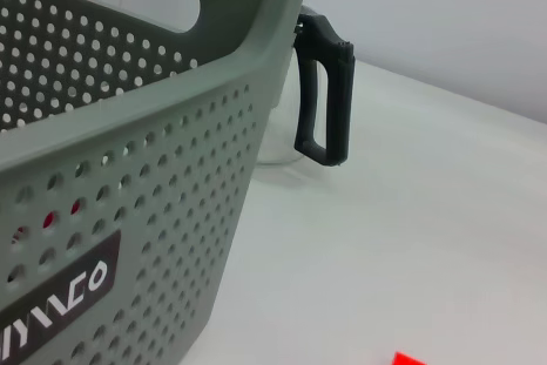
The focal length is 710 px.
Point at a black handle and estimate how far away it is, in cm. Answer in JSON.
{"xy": [319, 45], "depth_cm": 50.0}
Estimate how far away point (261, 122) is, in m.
0.30
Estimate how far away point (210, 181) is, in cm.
26.4
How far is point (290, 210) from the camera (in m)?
0.49
